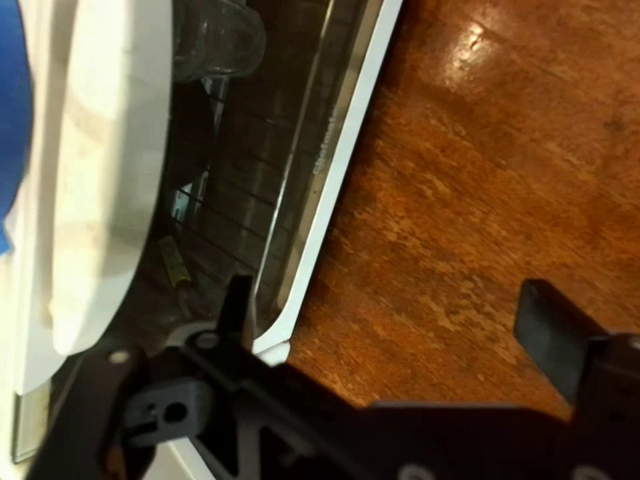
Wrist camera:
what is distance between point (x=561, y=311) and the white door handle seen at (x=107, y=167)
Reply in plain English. I get 128 millimetres.
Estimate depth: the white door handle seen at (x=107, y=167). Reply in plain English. Somewhere near 124 millimetres.
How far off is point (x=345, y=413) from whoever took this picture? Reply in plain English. It's 86 millimetres away.
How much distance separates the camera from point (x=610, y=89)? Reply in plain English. Roughly 229 millimetres.
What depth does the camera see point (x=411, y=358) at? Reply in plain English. I'd estimate 307 millimetres.
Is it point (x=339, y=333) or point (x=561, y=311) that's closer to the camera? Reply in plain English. It's point (x=561, y=311).
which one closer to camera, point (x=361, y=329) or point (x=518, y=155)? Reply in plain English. Point (x=518, y=155).
